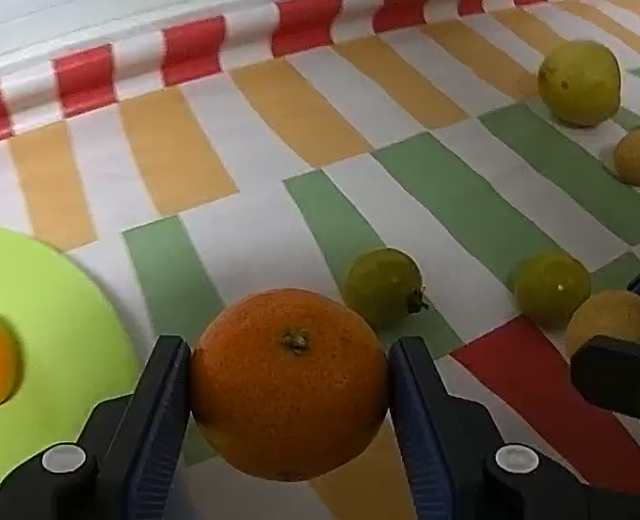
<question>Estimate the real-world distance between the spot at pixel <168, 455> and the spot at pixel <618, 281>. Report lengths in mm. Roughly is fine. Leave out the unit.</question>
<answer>205</answer>
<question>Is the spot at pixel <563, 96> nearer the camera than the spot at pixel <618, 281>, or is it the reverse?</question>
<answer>spot at pixel <618, 281></answer>
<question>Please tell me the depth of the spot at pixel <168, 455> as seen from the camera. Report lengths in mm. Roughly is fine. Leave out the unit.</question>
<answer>97</answer>
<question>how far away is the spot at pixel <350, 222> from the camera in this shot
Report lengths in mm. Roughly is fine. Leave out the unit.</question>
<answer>251</answer>
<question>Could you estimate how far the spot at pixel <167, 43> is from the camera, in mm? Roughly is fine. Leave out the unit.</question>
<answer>303</answer>
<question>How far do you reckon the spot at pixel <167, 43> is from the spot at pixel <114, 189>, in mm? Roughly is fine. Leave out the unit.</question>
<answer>97</answer>
